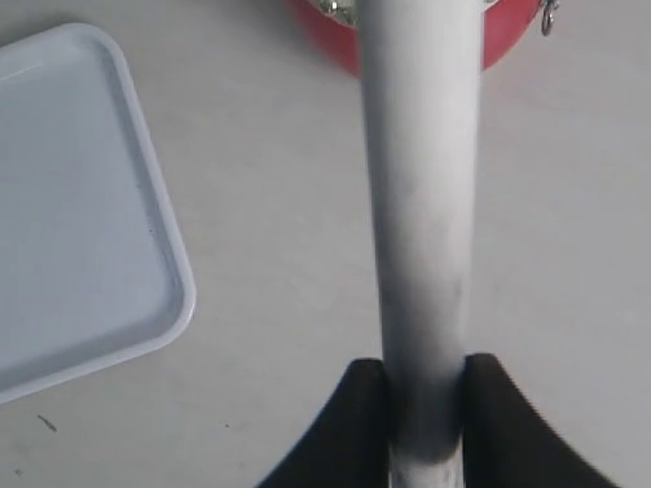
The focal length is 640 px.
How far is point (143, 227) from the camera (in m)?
0.371
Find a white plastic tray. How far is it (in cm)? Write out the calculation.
Position in the image: (96, 276)
Edges: (97, 29), (97, 369)
Span in the image = 369 − 29 = 340 px
True span ≈ 19.5 cm
Distance = focal length × true span / span in the image = 640 × 19.5 / 340 = 36.7 cm
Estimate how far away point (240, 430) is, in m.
0.362
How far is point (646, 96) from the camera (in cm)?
35.7
